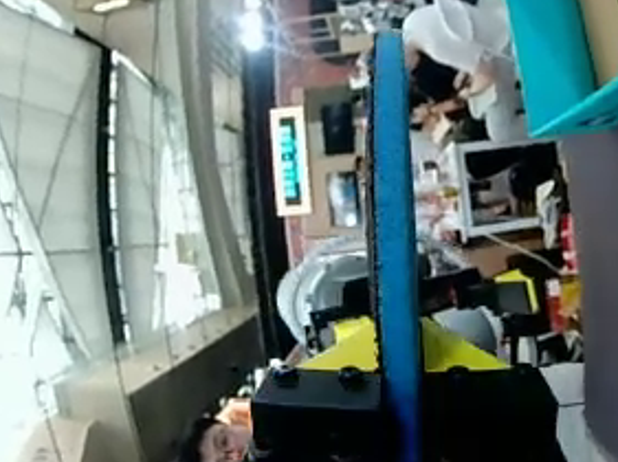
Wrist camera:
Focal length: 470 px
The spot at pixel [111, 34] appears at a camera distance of 5854 mm.
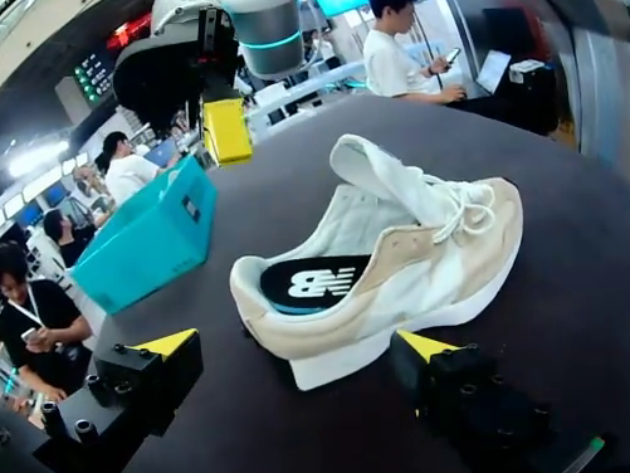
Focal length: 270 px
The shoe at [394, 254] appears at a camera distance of 158 mm.
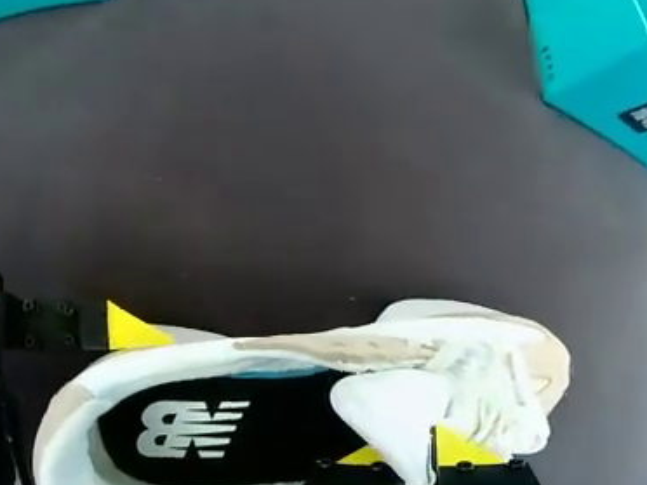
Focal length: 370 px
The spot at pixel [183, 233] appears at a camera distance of 205 mm.
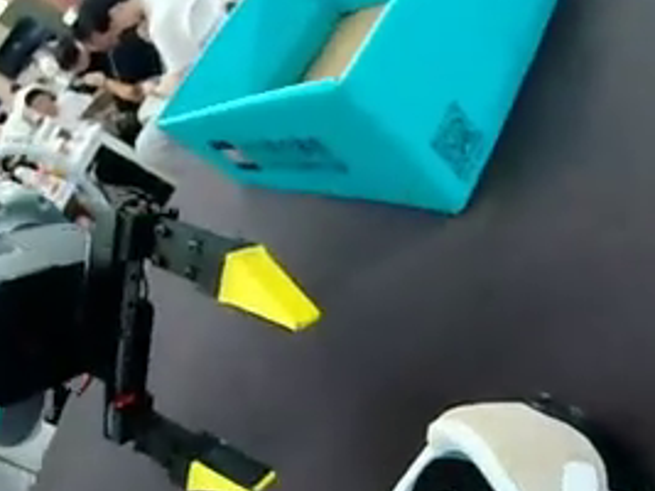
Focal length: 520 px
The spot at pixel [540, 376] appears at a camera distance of 268 mm.
